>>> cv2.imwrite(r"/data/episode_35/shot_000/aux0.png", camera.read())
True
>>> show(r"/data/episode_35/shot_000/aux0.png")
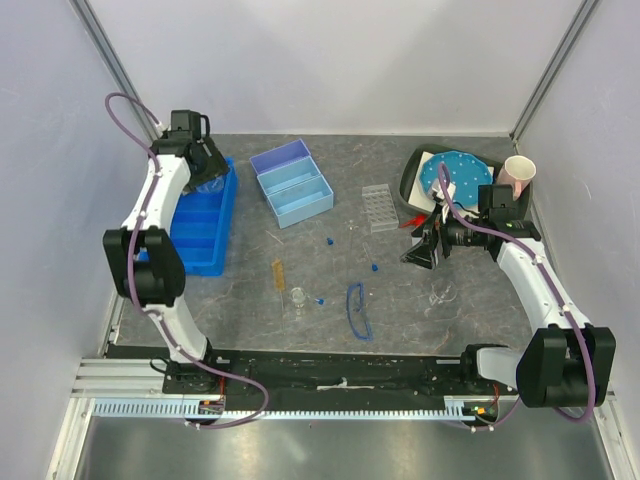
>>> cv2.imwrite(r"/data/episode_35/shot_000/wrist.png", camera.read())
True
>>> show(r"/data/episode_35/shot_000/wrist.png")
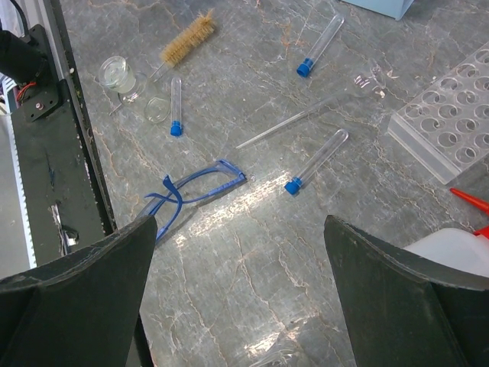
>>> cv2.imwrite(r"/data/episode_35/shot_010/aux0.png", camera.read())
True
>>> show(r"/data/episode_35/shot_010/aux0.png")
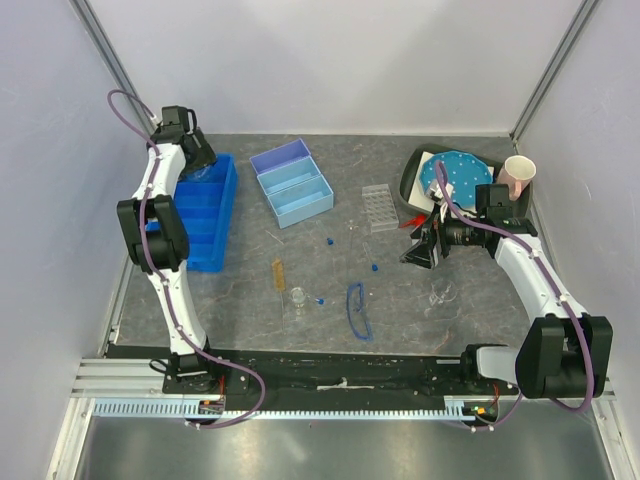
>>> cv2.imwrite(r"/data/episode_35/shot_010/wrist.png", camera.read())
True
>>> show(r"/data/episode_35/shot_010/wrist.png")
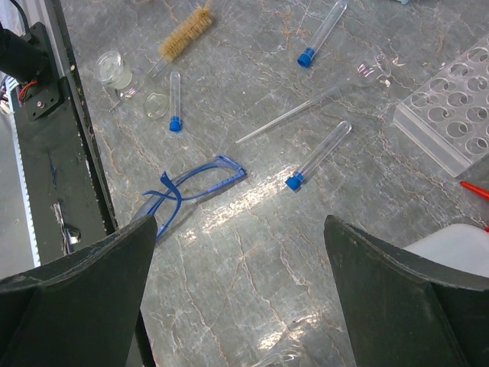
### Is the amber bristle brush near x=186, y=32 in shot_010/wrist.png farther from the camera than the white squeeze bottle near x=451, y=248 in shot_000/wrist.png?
yes

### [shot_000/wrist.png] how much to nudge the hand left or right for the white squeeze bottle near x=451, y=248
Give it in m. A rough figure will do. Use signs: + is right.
+0.16

